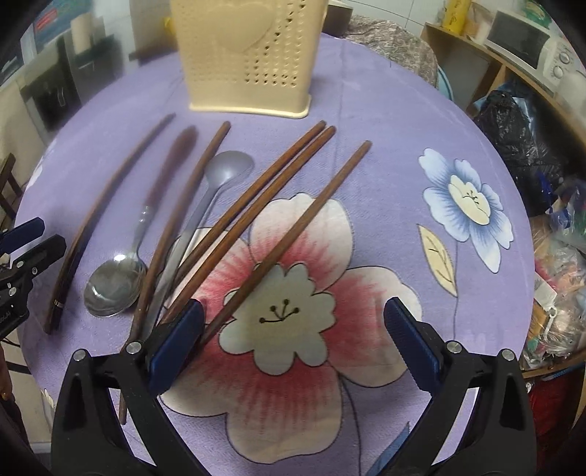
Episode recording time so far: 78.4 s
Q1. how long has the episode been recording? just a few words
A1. 78.4 s

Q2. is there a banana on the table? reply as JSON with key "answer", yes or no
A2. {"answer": "no"}

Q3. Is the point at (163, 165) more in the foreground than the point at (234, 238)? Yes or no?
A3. No.

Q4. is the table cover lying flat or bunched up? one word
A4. flat

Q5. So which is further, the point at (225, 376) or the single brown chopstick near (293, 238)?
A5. The single brown chopstick near (293, 238).

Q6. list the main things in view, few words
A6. brown sticks, spoons, yellow container, table, floral cover, plastic bags

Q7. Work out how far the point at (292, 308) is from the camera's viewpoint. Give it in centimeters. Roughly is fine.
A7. 12 centimetres.

